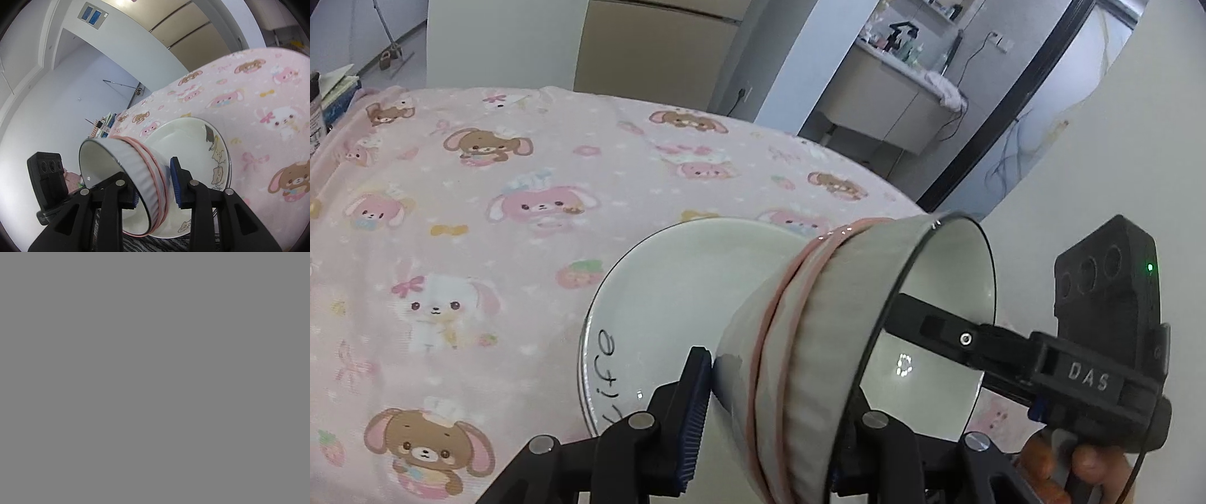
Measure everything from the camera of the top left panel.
[request] Tell me how far into the scene the plate near (194, 136) sits, measured from the camera. Roughly is fine. Spell it out.
[reply] Nineteen centimetres.
[request] Depth comparison between the spot at (161, 39) and the spot at (181, 201): which is farther?
[reply] The spot at (161, 39).
[request] distance from camera to the spot at (181, 55)? Roughly is fine. Spell it out.
[reply] Ninety-nine centimetres.
